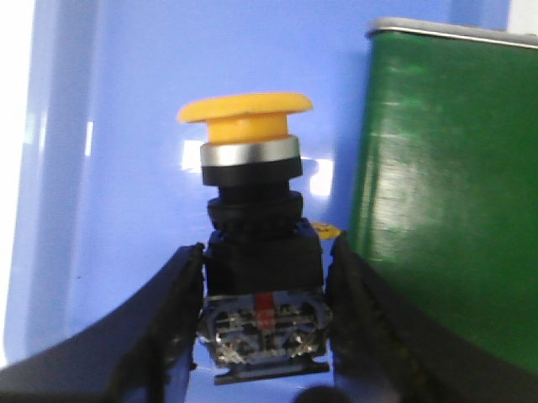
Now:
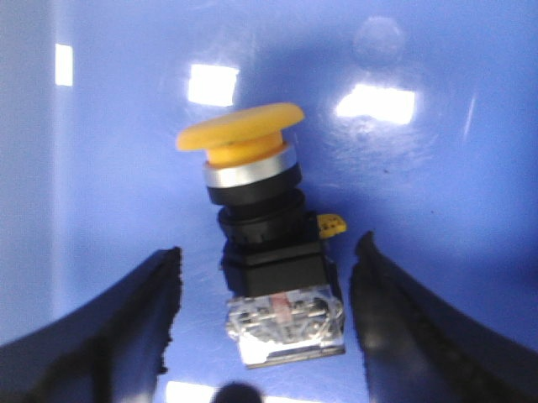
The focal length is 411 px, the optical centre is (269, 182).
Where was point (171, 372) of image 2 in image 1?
hidden
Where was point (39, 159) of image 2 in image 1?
[67, 166]
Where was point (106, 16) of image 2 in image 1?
[111, 92]
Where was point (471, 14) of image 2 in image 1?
hidden
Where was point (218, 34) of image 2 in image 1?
[171, 103]
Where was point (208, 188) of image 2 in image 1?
moved
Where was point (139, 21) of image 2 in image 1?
[129, 95]
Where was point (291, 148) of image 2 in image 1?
moved
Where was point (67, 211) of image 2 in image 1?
[78, 198]
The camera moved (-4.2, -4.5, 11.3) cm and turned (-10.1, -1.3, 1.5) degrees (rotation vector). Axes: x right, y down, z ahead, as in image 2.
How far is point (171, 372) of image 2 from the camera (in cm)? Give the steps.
Match in image 1: hidden, so can't triangulate
Depth ~ 16.7 cm
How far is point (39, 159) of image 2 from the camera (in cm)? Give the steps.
Match in image 1: (67, 166)
Lens distortion: small
With the camera's turn undone = (67, 166) rotated by (10.1, 1.3, -1.5) degrees = (73, 98)
Shift in y = 98 - 159 = -61 px
Pixels from centre = 98 - 182 = -84 px
Depth = (focal length * move down - pixels from centre * move ahead) / shift = (411 * (-4.5) - (-84) * 11.3) / (-61) = (-1849.5 - (-949.2)) / (-61) = -900.3 / (-61) = 14.8 cm
